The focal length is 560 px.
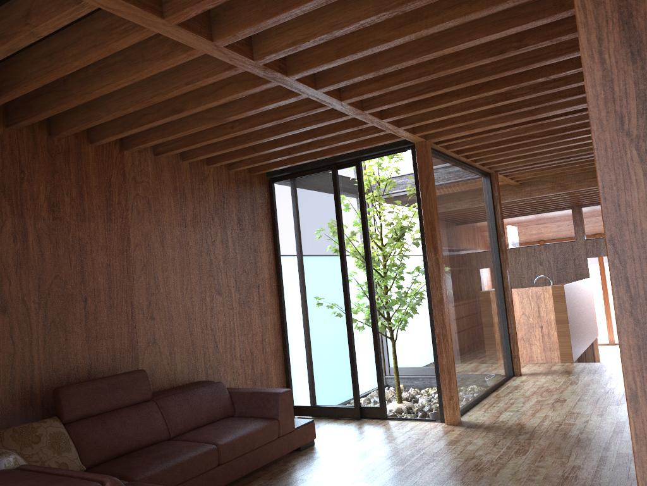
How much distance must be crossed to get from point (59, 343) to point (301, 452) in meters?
1.83

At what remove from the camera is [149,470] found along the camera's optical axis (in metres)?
2.98

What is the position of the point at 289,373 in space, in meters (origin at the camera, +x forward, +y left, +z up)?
(5.31, 0.41, -1.21)

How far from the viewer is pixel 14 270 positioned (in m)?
3.26

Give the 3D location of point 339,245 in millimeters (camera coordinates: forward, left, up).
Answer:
(5027, -62, 3)

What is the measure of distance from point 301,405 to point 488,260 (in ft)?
8.22

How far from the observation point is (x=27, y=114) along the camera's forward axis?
3207 millimetres

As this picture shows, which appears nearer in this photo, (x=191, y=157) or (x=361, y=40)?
(x=361, y=40)

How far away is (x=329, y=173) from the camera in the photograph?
5113mm

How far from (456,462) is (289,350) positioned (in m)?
2.18

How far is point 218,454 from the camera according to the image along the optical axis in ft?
11.1

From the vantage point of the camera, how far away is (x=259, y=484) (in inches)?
138

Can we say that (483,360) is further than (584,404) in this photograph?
Yes

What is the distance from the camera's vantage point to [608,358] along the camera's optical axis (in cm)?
930

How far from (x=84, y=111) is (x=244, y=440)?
226 cm

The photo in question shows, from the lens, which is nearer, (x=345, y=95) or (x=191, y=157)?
(x=345, y=95)

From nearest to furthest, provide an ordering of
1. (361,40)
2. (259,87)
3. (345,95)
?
(361,40)
(259,87)
(345,95)

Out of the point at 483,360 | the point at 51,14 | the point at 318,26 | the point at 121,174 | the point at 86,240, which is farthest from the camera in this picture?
the point at 483,360

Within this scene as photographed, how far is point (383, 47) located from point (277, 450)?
2.70 m

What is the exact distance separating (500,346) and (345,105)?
3.61 meters

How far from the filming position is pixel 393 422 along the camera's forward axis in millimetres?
4708

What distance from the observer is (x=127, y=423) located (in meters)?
3.40

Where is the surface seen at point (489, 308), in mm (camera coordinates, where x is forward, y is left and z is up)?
(5848, -1642, -649)
